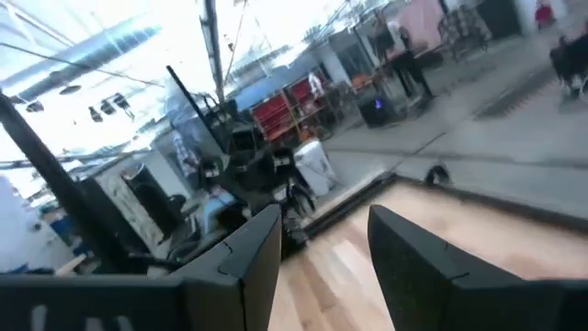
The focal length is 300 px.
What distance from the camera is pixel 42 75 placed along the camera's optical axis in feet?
12.039

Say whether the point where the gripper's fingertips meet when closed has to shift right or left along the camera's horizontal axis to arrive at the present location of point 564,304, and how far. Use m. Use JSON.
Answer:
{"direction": "right", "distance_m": 0.024}

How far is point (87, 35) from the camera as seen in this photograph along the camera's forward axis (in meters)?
3.633

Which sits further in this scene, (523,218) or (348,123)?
(348,123)

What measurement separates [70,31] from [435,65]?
4758 millimetres

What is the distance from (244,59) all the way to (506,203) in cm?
454.4

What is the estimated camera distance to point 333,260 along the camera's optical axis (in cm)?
63.8

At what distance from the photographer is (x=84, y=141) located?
3.959 m

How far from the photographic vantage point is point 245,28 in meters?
4.456

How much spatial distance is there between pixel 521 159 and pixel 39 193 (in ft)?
16.178

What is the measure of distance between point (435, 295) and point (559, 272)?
42.2 cm

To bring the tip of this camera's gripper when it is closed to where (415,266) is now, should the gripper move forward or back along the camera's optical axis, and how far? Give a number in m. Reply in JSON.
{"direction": "back", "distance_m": 0.036}

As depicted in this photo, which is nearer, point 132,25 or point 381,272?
point 381,272

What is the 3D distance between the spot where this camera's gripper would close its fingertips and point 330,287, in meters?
0.499

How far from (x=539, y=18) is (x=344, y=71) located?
255.2 centimetres

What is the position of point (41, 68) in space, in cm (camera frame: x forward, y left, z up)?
(365.0, 317.5, 122.2)

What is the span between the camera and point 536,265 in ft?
1.248

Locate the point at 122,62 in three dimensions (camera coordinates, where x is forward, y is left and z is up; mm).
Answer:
(3970, 2354, 1414)

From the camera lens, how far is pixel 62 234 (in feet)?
11.561

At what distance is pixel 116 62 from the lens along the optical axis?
12.907ft

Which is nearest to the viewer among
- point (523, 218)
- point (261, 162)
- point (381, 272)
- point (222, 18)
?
point (381, 272)

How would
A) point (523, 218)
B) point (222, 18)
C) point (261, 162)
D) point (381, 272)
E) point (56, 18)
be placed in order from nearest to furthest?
point (381, 272)
point (523, 218)
point (261, 162)
point (56, 18)
point (222, 18)

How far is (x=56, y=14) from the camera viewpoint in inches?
132.15

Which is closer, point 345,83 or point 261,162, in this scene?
point 261,162

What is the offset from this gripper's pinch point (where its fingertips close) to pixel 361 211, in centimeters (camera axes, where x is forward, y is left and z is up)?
(67.3, -16.0, -9.8)

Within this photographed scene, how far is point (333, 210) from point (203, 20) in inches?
165.87

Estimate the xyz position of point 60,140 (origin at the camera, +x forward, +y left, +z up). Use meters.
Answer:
(3.840, 3.099, 0.348)
